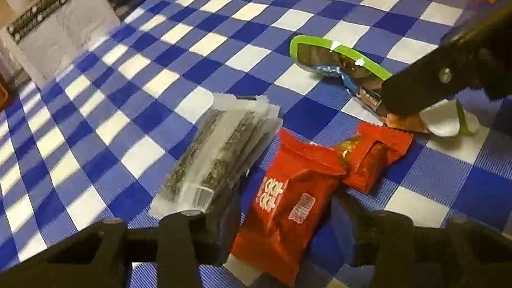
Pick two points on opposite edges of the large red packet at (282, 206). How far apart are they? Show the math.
True span ≈ 3.0 cm
Edges: (256, 195), (319, 221)
Span in the image = √((319 - 256)² + (221 - 195)²) = 68 px
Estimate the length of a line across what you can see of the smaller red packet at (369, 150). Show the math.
True span ≈ 2.3 cm
Edges: (354, 136), (387, 167)
Span in the image = √((387 - 354)² + (167 - 136)²) = 45 px
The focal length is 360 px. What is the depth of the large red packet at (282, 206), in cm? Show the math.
Distance from the camera = focal length × true span / span in the image = 360 × 3.0 / 68 = 15.9 cm
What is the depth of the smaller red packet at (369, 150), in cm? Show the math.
Distance from the camera = focal length × true span / span in the image = 360 × 2.3 / 45 = 18.4 cm
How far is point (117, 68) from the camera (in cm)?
33.1
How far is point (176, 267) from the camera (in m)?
0.071
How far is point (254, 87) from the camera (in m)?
0.252
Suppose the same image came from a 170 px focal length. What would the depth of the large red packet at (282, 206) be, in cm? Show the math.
Distance from the camera = focal length × true span / span in the image = 170 × 3.0 / 68 = 7.5 cm
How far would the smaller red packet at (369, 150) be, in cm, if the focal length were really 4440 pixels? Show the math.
Distance from the camera = focal length × true span / span in the image = 4440 × 2.3 / 45 = 226.9 cm
